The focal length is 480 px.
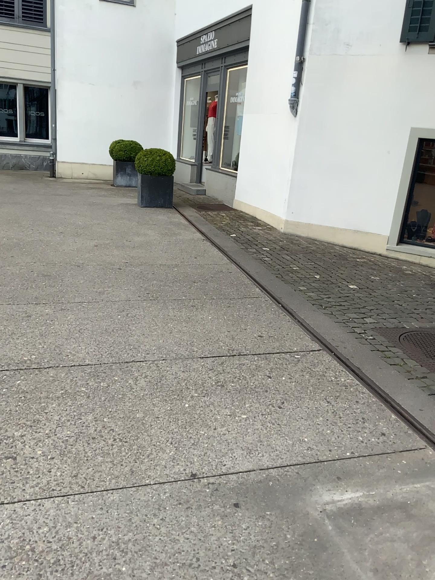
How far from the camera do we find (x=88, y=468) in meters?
2.06

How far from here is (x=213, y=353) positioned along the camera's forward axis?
320 centimetres

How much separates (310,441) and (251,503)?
527 mm

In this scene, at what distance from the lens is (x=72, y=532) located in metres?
1.73

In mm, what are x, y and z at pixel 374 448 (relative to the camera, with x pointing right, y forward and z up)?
(751, 2305, -789)

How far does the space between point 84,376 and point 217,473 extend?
1.11 metres

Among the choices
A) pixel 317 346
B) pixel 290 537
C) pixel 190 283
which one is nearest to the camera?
pixel 290 537

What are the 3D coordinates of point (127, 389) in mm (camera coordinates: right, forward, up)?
(-501, 2693, -592)

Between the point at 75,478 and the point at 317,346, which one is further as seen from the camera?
the point at 317,346

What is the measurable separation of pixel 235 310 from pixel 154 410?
1.60 metres

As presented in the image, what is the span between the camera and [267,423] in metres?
2.45

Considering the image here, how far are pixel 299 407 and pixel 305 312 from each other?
4.85 ft

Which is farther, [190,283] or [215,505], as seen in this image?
[190,283]

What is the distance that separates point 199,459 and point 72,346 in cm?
138

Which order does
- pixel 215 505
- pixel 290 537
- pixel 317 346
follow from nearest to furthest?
1. pixel 290 537
2. pixel 215 505
3. pixel 317 346

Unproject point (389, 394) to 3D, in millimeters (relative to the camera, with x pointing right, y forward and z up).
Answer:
(1007, 2805, -643)

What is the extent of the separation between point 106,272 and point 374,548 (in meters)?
3.56

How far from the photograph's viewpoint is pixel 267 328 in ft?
12.0

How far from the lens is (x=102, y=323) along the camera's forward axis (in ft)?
11.6

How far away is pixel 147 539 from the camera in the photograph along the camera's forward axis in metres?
1.72

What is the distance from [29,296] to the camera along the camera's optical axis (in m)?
3.94

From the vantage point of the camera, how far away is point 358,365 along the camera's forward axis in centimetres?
316
